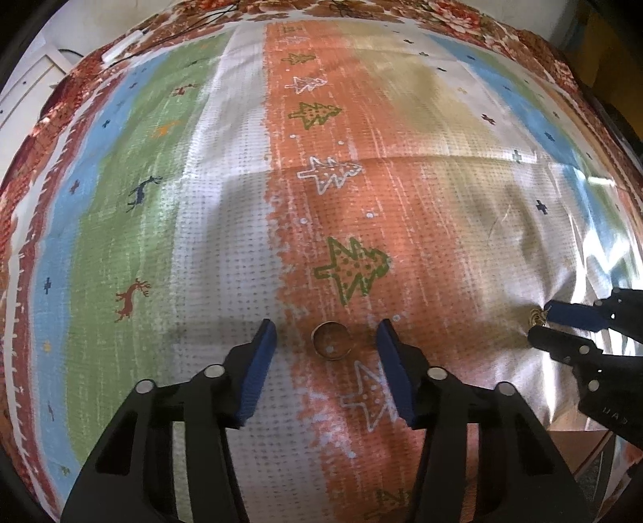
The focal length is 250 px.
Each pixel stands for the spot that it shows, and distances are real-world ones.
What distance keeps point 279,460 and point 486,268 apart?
16.5 centimetres

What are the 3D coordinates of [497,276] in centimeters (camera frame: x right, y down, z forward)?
(11.4, 0.7, 13.5)

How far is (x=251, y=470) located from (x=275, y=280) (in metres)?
0.104

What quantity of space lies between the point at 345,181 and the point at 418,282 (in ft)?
0.255

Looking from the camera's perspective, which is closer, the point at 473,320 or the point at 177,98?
the point at 473,320

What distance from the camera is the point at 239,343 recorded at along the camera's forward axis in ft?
0.377

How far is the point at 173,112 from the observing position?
18.1 centimetres

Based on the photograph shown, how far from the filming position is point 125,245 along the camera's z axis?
0.129m

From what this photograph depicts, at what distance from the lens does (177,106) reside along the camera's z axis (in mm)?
185

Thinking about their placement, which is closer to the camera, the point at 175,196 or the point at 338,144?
the point at 175,196

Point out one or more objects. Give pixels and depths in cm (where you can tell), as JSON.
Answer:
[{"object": "striped patterned cloth", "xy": [225, 225], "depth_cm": 13.8}, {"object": "plain brown metal ring", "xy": [331, 341]}]

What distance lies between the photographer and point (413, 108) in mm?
186

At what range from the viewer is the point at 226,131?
16.8 cm

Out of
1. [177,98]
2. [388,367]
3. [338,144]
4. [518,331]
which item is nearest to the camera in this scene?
[388,367]

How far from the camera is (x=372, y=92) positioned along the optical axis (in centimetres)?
19.3

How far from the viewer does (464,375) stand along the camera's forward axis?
11.3 centimetres

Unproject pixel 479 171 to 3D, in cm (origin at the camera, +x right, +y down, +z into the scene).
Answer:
(12.6, -7.7, 16.3)

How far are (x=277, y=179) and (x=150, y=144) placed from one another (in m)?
0.142
